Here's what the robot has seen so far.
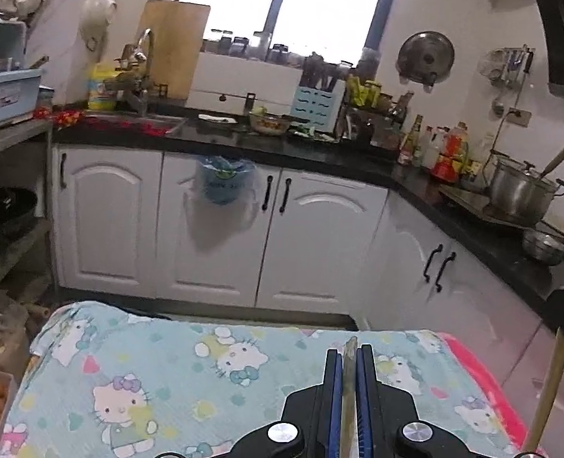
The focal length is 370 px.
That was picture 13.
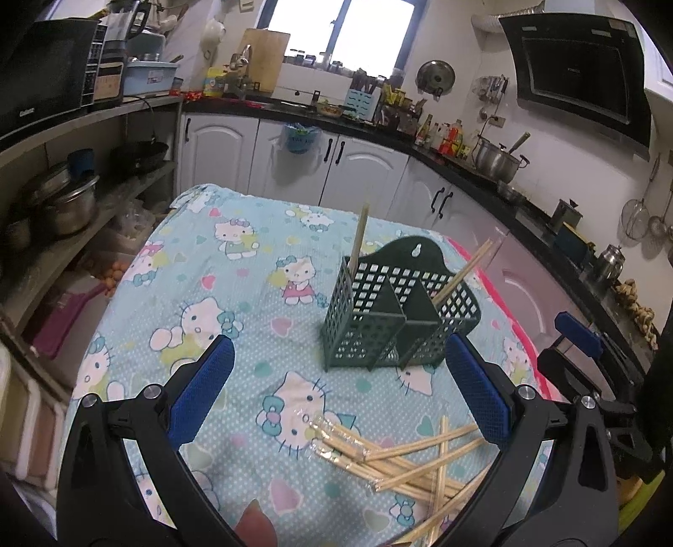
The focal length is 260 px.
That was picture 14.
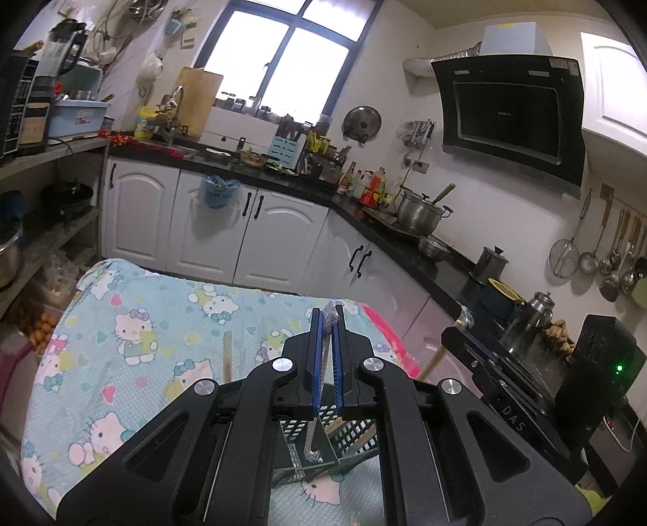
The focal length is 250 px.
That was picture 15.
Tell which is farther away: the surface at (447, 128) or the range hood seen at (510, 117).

the surface at (447, 128)

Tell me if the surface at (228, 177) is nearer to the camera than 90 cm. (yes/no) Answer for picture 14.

no

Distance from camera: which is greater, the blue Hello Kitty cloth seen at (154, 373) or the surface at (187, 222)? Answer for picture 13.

the surface at (187, 222)

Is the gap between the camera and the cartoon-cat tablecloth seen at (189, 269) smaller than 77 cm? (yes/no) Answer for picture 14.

yes

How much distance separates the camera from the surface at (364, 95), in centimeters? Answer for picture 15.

approximately 164 cm

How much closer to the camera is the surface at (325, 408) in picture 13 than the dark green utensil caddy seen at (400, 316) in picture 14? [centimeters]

18 cm

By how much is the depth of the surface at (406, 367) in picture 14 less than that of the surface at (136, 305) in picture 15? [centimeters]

5 cm

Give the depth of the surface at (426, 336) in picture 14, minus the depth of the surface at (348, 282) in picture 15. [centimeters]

-82 cm

